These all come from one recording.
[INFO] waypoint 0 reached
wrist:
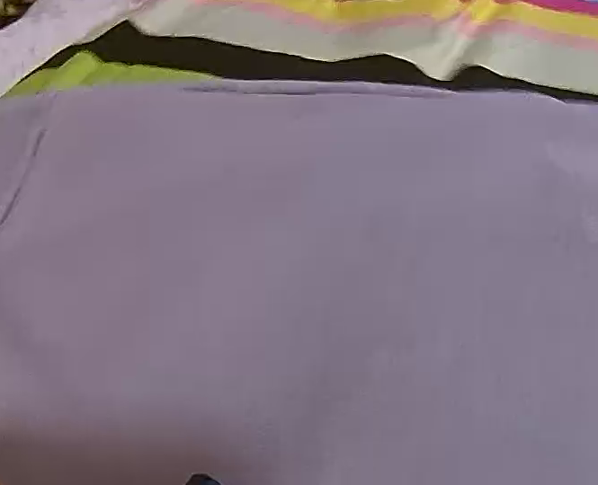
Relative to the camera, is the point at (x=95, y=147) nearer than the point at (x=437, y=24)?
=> Yes
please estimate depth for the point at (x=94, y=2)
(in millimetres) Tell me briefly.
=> Close to 1042mm.
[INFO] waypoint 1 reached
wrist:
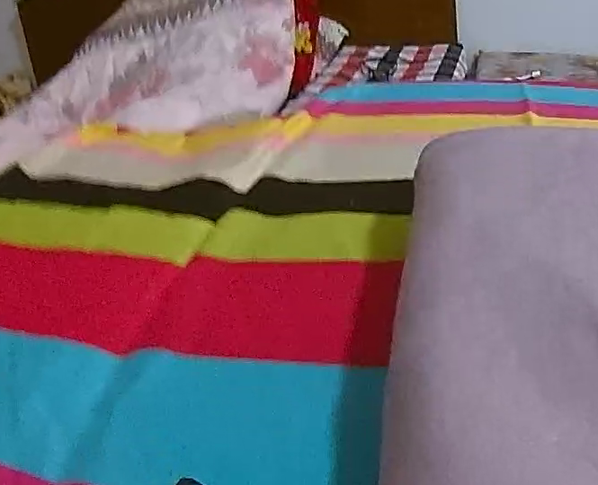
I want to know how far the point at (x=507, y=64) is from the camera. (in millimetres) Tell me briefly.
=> Around 1330mm.
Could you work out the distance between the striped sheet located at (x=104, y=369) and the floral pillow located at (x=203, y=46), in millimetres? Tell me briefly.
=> approx 1018mm
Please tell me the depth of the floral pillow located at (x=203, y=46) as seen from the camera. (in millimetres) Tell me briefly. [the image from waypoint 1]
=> It's 1111mm away.
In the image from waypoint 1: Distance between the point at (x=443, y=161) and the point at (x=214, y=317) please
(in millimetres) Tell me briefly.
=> It's about 110mm.
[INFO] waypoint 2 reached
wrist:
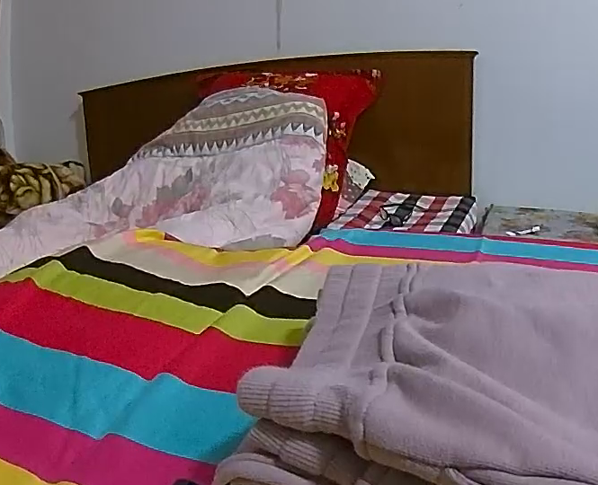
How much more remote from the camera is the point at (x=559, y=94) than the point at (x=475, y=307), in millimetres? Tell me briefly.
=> I'd say 1242mm.
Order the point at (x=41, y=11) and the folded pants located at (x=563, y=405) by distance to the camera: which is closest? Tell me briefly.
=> The closer one is the folded pants located at (x=563, y=405).
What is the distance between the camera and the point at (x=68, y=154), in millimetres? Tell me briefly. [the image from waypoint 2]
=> It's 2199mm away.
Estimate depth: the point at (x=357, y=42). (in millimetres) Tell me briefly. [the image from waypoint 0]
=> Approximately 307mm.
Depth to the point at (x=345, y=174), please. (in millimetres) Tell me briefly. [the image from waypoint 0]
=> Looks like 174mm.
